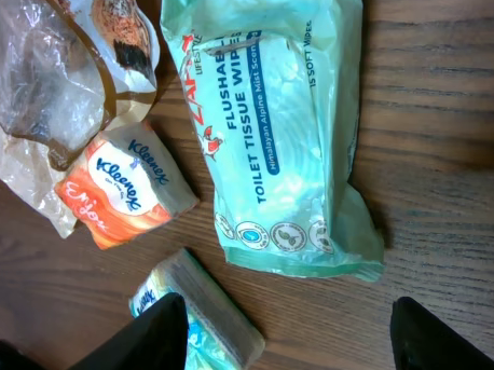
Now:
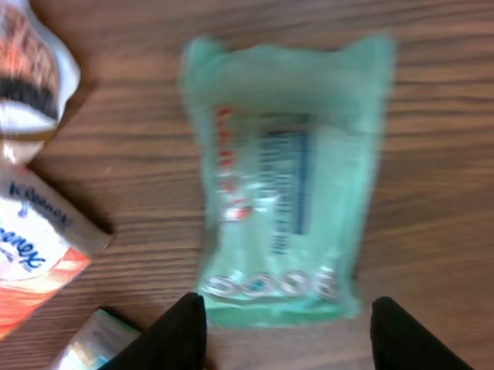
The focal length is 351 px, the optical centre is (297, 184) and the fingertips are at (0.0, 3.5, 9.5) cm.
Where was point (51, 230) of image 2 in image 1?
[149, 184]
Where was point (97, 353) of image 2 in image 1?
[167, 282]
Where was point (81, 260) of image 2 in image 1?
[164, 215]
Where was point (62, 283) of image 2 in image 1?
[151, 226]
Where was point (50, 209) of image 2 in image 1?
[153, 167]
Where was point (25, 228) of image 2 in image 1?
[133, 177]
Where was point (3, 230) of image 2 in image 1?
[120, 175]
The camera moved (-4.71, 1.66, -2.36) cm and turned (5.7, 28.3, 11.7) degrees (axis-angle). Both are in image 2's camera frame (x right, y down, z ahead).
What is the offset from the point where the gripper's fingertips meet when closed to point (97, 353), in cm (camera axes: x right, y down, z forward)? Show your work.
Same point in image 1: (167, 282)
Lens distortion: small
Corrected for the turn = (167, 282) rotated by (-5.7, -28.3, -11.7) degrees = (-70, 429)
Disparity in x = -70 - 97 = -167 px
Pixels from centre = -70 - 297 = -367 px
Depth = (focal length · move right - pixels from centre · move ahead) / disparity = (351 · (-4.71) - (-367) · (-2.36)) / (-167) = (-1653.21 - 866.12) / (-167) = -2519.33 / (-167) = 15.1 cm
Right of the camera = (x - centre x) · depth / focal length = (97 - 297) · 15.1 / 351 = -8.6 cm
Down from the camera = (y - centre y) · depth / focal length = (353 - 184) · 15.1 / 351 = 7.3 cm
Offset = (right, down, depth) - fingertips = (-8.6, 7.3, 15.1) - (0.0, 3.5, 9.5) = (-8.6, 3.8, 5.6) cm
Is that point where the fingertips would close? no
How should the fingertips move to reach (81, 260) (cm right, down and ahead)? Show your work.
Same point in image 1: (164, 215)
Lens distortion: small
Corrected for the turn = (164, 215) rotated by (-5.7, -28.3, -11.7) degrees = (-93, 334)
Disparity in x = -93 - 81 = -174 px
Pixels from centre = -93 - 297 = -390 px
Depth = (focal length · move right - pixels from centre · move ahead) / disparity = (351 · (-4.71) - (-390) · (-2.36)) / (-174) = (-1653.21 - 920.4) / (-174) = -2573.61 / (-174) = 14.8 cm
Right of the camera = (x - centre x) · depth / focal length = (81 - 297) · 14.8 / 351 = -9.1 cm
Down from the camera = (y - centre y) · depth / focal length = (260 - 184) · 14.8 / 351 = 3.2 cm
Offset = (right, down, depth) - fingertips = (-9.1, 3.2, 14.8) - (0.0, 3.5, 9.5) = (-9.1, -0.3, 5.3) cm
Is that point where the fingertips would close? no
